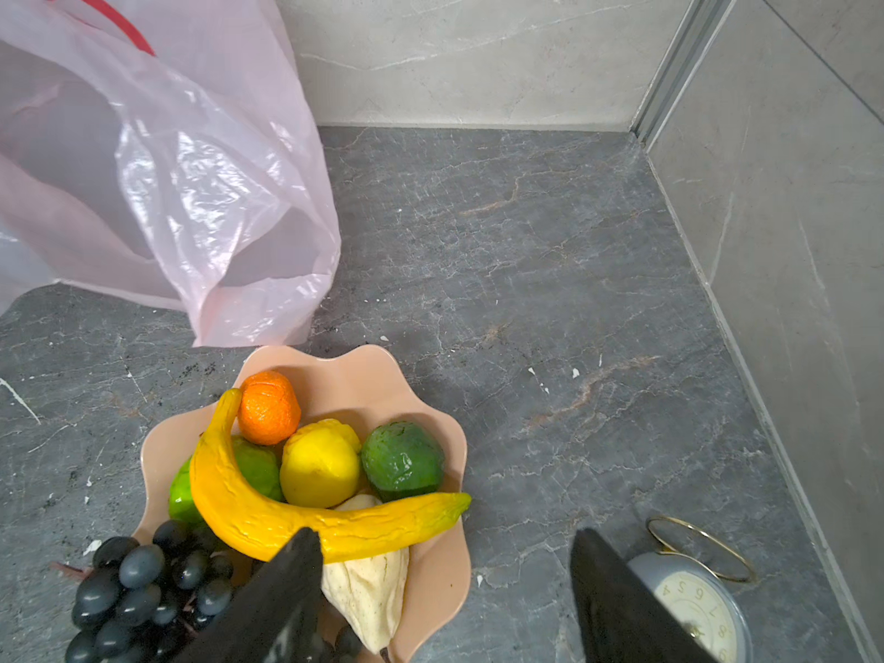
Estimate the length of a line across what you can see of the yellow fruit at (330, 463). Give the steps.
Actual span ~ 5.6 cm
Opposite edges: (282, 463), (359, 463)
Apparent span = 359 - 282 = 77 px
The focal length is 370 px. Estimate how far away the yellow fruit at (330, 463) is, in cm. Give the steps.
Distance = focal length * actual span / apparent span = 370 * 5.6 / 77 = 26.9 cm
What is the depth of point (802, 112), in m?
0.397
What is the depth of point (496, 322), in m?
0.420
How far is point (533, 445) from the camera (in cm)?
36.0
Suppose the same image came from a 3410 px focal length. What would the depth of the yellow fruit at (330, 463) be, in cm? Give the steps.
Distance = focal length * actual span / apparent span = 3410 * 5.6 / 77 = 248.0 cm
